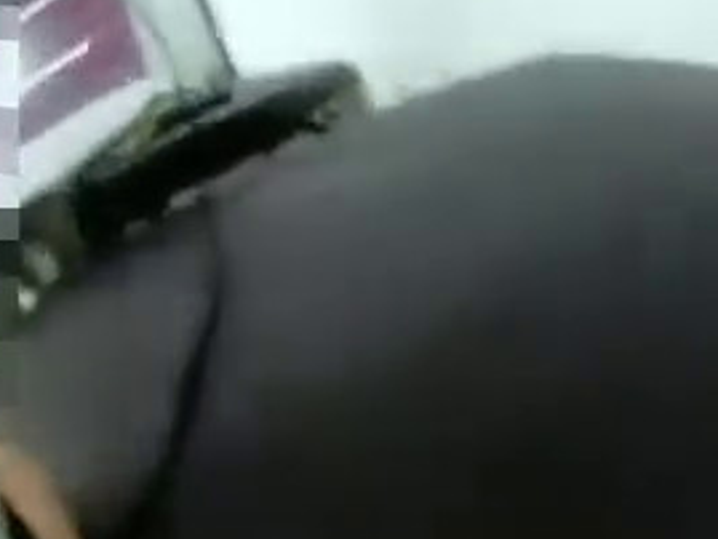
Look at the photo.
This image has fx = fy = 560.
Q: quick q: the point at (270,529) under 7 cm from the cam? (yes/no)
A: no
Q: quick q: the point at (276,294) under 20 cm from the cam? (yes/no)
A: no
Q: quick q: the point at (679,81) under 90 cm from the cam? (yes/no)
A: yes
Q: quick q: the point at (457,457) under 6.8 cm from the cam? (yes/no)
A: no
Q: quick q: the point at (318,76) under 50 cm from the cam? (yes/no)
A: no
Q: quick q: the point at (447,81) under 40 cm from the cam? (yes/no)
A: no
